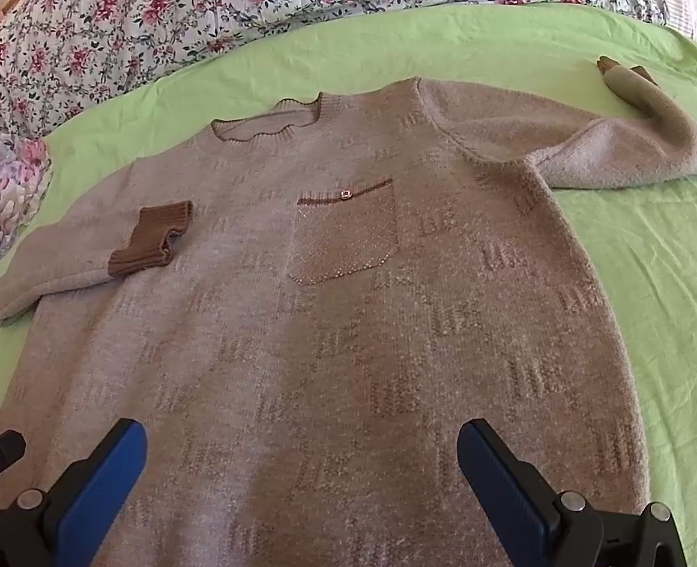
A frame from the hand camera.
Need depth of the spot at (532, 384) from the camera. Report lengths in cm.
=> Roughly 13.3 centimeters
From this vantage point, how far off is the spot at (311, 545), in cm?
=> Roughly 11.9 centimeters
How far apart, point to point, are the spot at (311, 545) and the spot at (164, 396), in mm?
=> Roughly 121 millimeters
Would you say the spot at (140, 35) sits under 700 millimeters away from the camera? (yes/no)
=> Yes
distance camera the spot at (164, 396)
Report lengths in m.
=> Roughly 0.185 meters
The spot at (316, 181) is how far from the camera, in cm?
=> Roughly 29.7 centimeters
